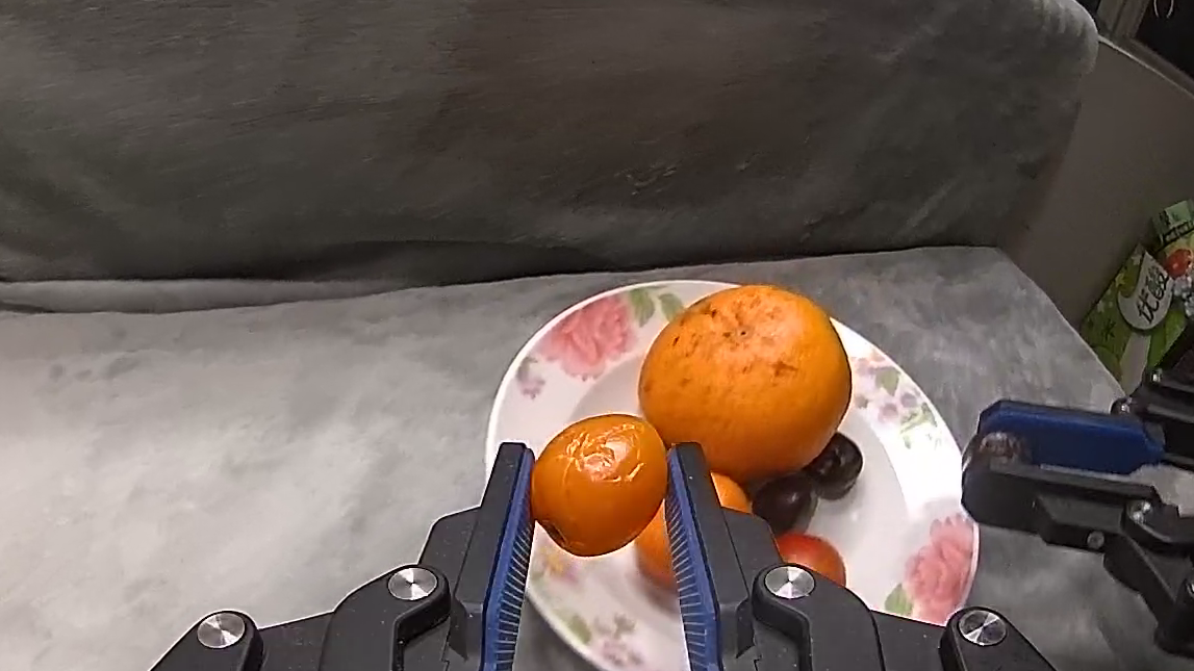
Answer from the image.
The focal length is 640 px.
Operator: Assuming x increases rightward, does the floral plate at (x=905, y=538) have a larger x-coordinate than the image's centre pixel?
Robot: yes
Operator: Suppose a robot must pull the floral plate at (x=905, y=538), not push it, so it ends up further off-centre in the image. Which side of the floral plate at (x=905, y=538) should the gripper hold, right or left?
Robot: right
